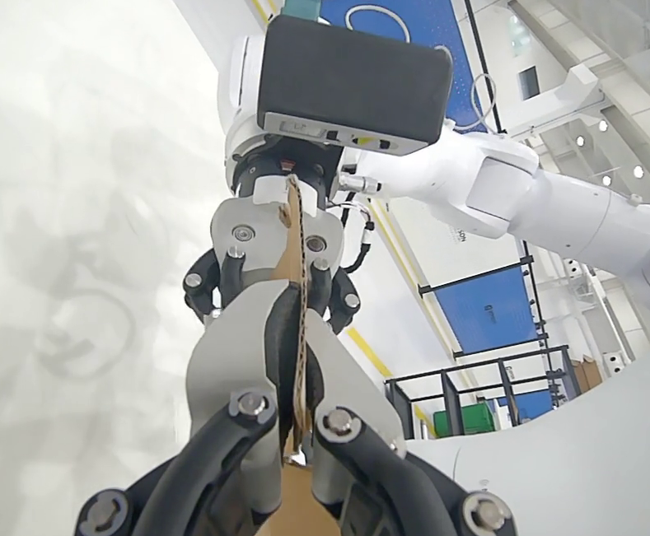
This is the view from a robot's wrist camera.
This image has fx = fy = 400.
How far is point (583, 2) from where the picture was taken (m)? Roughly is fine.
=> about 5.2 meters
From the camera, how far is point (152, 398) (m)? Roughly is fine.
=> about 0.3 meters
What distance is point (602, 90) from the camera at (m)? Roughly is fine.
=> about 5.0 meters
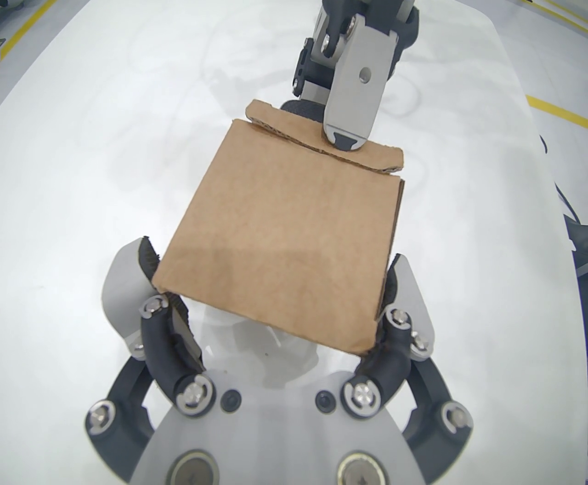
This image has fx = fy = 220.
How far is the carton near (285, 229) from where the picture was taken (m)? Roughly is fine.
=> about 0.1 meters
From the camera, how far is point (500, 213) (m)? Roughly is fine.
=> about 0.2 meters
What distance is point (77, 43) from the camera at (m)? Roughly is fine.
=> about 0.2 meters
